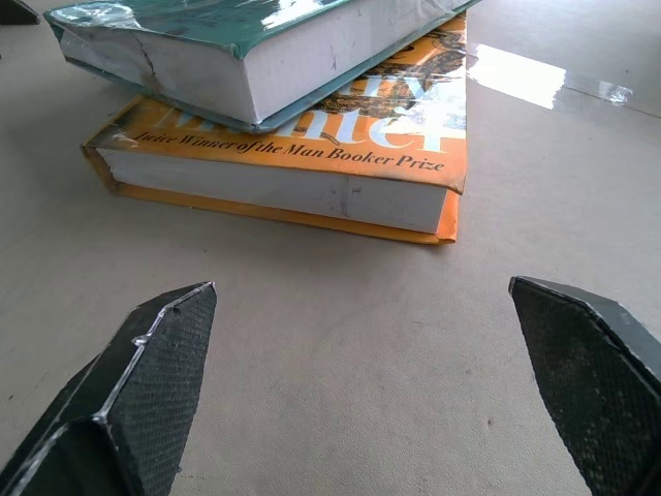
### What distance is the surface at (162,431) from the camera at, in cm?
6.9 centimeters.

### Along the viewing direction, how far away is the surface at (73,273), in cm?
16.1 centimeters.

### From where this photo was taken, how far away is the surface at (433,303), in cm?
14.7 centimeters.

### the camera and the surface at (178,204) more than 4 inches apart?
Yes.

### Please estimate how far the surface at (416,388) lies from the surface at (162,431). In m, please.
0.081 meters.

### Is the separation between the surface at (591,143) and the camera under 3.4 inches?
No.

